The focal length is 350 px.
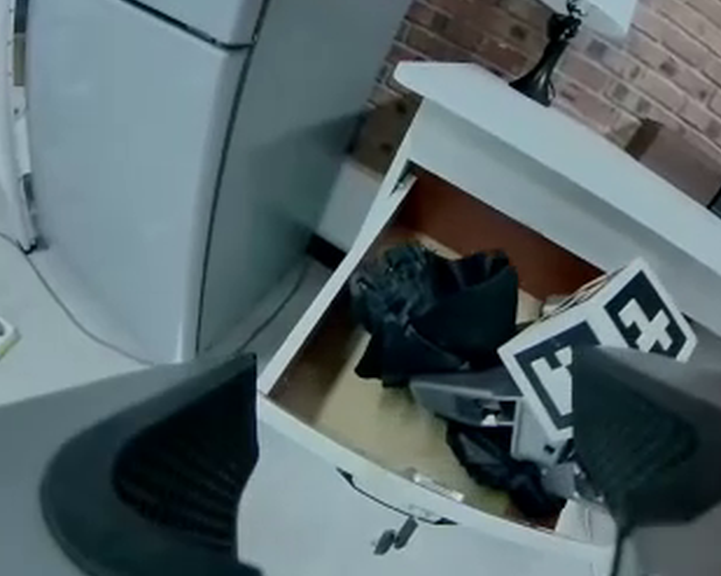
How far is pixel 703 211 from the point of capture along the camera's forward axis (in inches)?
19.40

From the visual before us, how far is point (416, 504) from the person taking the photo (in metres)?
0.235

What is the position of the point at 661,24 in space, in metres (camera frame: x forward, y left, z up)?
(0.449, -0.658, 0.549)

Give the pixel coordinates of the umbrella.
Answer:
(435, 308)

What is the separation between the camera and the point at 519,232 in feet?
1.372

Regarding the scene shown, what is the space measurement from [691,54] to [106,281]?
1375 millimetres

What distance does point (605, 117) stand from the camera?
0.629 meters

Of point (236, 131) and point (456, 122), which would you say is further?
point (236, 131)

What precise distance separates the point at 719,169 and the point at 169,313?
3.688 feet

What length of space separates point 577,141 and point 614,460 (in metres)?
0.465

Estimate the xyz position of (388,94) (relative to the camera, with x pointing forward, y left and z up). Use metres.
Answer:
(0.810, -0.059, 0.493)

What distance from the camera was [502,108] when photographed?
0.318 meters

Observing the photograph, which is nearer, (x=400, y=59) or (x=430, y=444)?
(x=430, y=444)

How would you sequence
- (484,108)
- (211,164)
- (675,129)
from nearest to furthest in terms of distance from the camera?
1. (484,108)
2. (211,164)
3. (675,129)

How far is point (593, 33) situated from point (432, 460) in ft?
2.837

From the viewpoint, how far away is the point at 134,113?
39.2 centimetres

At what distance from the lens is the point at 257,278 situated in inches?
33.97

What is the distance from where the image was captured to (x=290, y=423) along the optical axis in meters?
0.245
